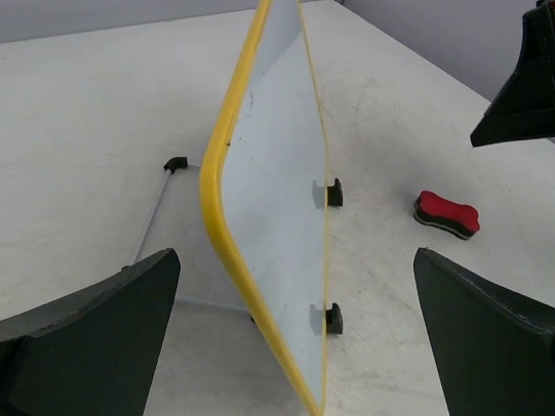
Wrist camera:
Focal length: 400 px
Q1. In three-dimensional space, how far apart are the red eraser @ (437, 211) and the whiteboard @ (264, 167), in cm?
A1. Straight line: 30.2 centimeters.

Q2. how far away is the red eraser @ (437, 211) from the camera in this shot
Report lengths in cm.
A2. The red eraser @ (437, 211) sits about 44.0 centimeters away.

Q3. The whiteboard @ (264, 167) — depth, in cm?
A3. I'd say 19.0 centimeters.

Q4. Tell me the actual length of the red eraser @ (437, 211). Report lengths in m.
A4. I make the red eraser @ (437, 211) about 0.074 meters.

